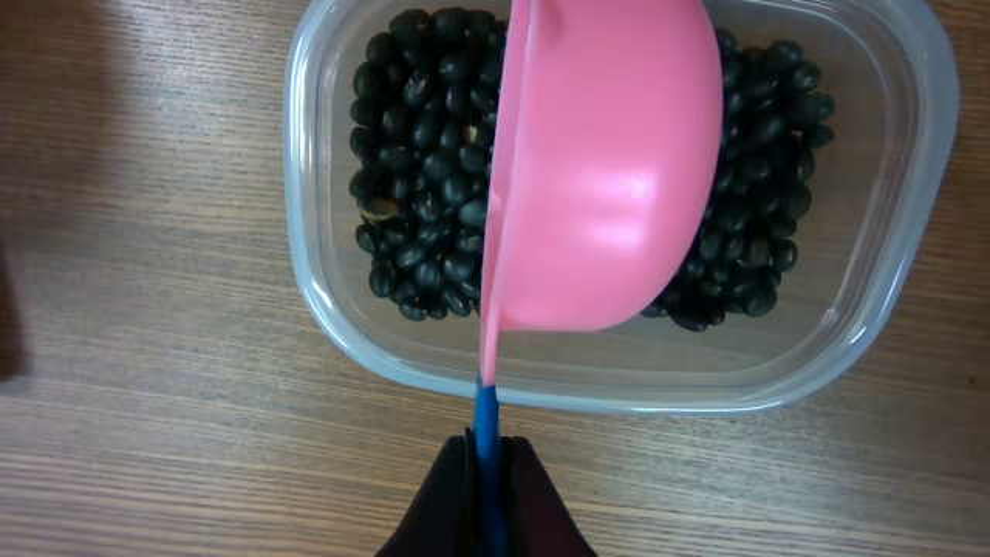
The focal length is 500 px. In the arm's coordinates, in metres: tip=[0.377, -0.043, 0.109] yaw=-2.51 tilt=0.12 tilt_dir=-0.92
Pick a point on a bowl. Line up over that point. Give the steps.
Bowl: pixel (644, 365)
Going straight down, the gripper lands at: (492, 272)
Gap right in the image ≈ 0.067 m
Gap up in the image ≈ -0.042 m
Image right, in the arm's axes = (cos(yaw), sin(yaw)) = (cos(-2.51), sin(-2.51)) = (-0.807, -0.590)
Image up, in the arm's axes = (-sin(yaw), cos(yaw)) = (0.590, -0.807)
Move = gap right × image right + gap up × image up = 0.067 × (-0.807, -0.590) + (-0.042) × (0.590, -0.807) = (-0.079, -0.006) m
New position = tip + move = (0.377, -0.043) + (-0.079, -0.006) = (0.298, -0.049) m
Distance to move = √((-0.079)² + (-0.006)²) = 0.079 m
Lined up to begin with (within 0.02 m)? 0.079 ≥ 0.02, so no
